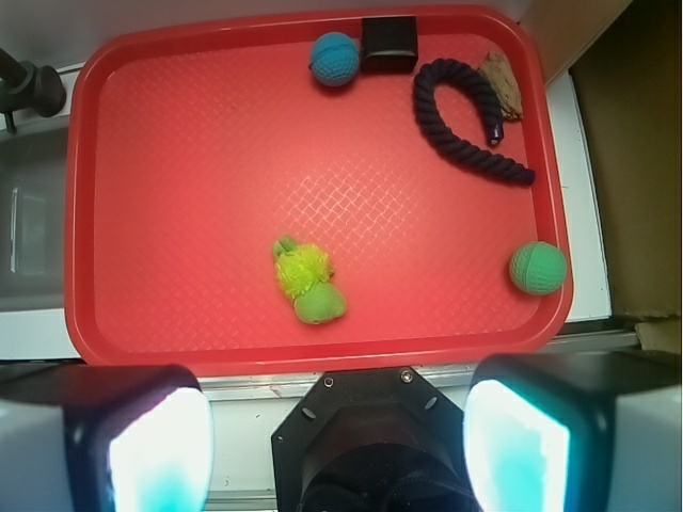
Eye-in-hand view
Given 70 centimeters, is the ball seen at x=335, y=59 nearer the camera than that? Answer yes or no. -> yes
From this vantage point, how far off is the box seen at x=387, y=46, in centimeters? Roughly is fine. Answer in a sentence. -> From the lens, the box seen at x=387, y=46 is about 29 centimeters away.
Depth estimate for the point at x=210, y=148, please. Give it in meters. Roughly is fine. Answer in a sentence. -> In camera coordinates, the point at x=210, y=148 has a depth of 0.31 meters.
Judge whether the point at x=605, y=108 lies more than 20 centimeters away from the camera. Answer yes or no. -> yes
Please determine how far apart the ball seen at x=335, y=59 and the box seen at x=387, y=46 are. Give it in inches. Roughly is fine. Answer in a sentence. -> As the crow flies, the ball seen at x=335, y=59 to the box seen at x=387, y=46 is 2 inches.
